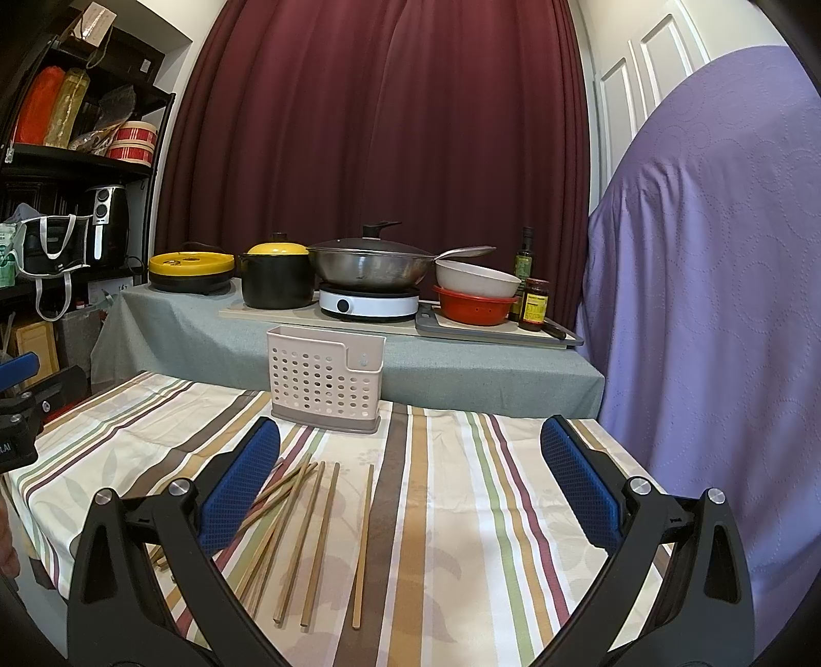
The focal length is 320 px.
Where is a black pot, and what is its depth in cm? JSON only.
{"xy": [277, 274], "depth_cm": 74.7}
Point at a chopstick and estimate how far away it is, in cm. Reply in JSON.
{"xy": [329, 503], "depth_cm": 31.3}
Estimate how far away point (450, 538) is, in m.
0.278
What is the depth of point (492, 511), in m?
0.321
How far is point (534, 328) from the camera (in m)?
0.757
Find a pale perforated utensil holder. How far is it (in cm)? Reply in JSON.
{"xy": [326, 376], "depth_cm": 46.1}
